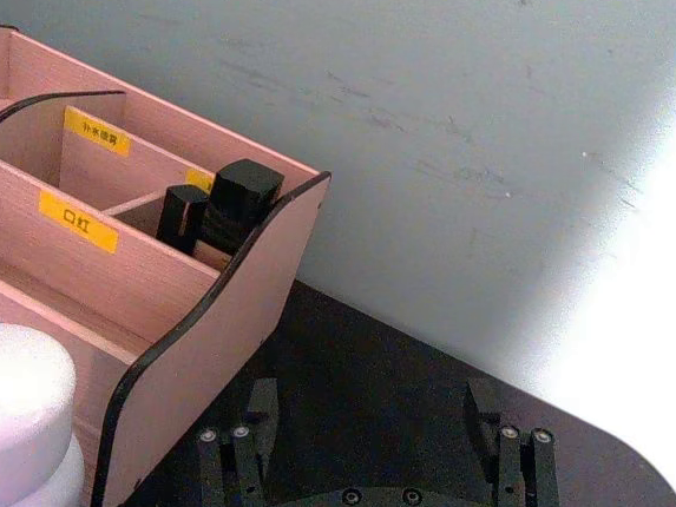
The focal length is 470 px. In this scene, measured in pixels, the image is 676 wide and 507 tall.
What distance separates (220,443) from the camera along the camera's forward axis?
13.5 cm

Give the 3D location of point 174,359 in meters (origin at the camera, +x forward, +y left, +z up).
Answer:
(0.203, 0.071, -0.046)

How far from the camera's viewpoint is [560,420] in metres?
0.400

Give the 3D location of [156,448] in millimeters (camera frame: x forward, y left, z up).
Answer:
(236, 91, -98)

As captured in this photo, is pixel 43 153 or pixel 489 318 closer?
pixel 43 153

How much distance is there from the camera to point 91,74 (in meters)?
0.343

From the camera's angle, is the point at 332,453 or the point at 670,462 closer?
the point at 332,453

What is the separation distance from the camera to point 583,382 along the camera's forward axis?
0.414m

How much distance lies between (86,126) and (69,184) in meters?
0.047

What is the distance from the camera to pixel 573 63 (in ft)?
1.083

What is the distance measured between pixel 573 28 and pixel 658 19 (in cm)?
5.3

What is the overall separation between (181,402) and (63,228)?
0.368 ft

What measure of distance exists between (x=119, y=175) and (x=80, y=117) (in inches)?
1.67

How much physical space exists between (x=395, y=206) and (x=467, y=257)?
0.077 meters

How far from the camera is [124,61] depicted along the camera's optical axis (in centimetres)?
43.7

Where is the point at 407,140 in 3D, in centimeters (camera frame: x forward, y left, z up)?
(38.5, -5.8, 9.4)

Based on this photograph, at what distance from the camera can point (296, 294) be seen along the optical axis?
429 mm

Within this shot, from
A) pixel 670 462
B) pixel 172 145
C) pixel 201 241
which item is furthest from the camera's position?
pixel 670 462

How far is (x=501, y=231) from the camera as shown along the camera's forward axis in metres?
0.389

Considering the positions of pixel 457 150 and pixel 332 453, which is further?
pixel 457 150

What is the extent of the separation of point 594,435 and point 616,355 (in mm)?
73

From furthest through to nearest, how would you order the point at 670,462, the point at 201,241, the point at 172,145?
the point at 670,462 > the point at 172,145 > the point at 201,241

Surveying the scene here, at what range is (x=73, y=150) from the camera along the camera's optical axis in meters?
0.305
